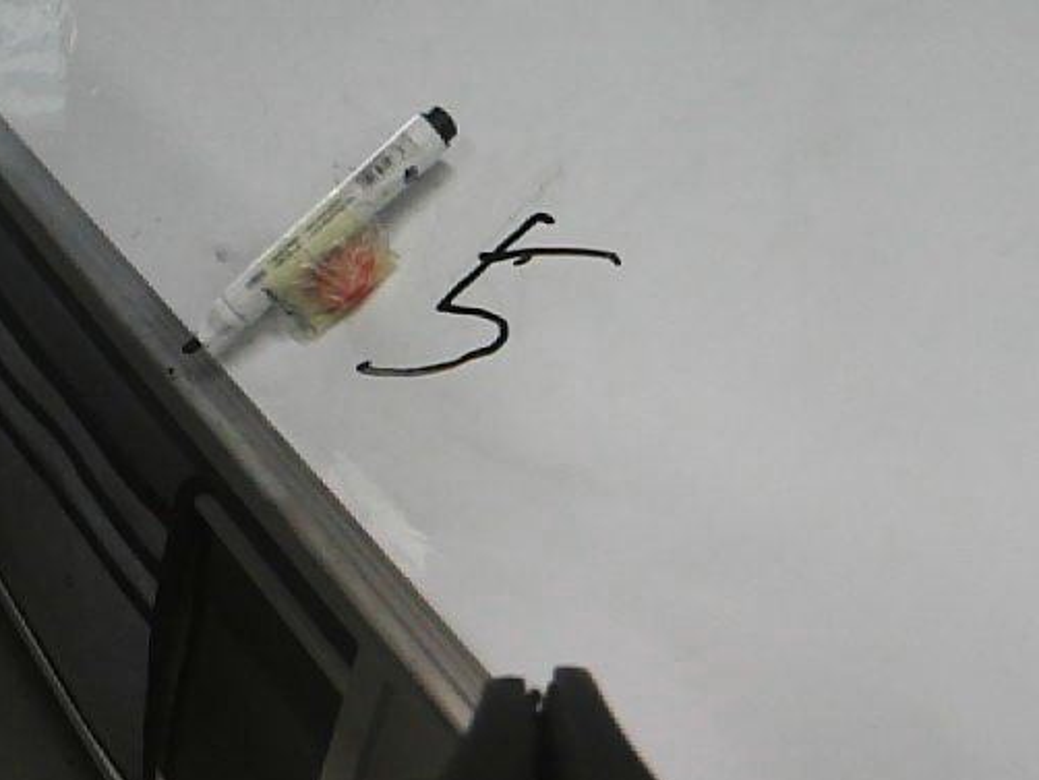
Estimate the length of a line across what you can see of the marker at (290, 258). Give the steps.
Real span ~ 14.0 cm
Edges: (187, 352), (450, 116)
Span in pixels = sqrt((450 - 187)**2 + (352 - 116)**2) = 353 px
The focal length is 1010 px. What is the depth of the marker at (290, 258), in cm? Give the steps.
Depth = focal length * real span / span in pixels = 1010 * 14.0 / 353 = 40.1 cm
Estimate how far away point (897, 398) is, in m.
0.309
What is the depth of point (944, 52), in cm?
34.6
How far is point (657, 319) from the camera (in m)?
0.347
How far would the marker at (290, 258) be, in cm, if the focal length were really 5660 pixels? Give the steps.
Depth = focal length * real span / span in pixels = 5660 * 14.0 / 353 = 224.5 cm
